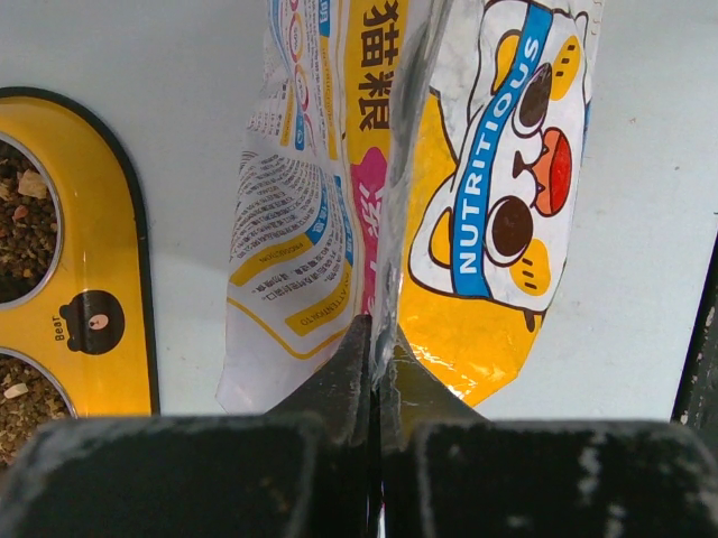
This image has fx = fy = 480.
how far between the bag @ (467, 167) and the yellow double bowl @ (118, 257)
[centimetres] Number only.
33.0

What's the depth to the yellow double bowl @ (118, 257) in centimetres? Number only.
39.3

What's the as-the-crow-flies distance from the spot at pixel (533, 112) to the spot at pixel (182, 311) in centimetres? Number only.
33.3

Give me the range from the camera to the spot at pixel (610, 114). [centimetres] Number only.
32.3

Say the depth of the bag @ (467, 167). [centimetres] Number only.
15.5

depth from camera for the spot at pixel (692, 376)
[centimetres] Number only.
33.6

